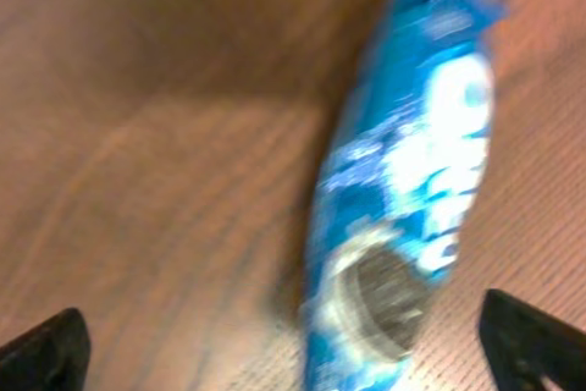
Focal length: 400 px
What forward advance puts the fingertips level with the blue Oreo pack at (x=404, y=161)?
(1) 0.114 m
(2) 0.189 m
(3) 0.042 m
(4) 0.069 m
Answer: (4) 0.069 m
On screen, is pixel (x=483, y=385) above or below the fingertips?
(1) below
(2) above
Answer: (1) below
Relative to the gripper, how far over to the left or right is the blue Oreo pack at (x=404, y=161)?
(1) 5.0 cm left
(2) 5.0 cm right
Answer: (2) 5.0 cm right
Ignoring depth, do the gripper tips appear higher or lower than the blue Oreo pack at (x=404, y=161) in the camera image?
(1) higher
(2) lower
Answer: (2) lower
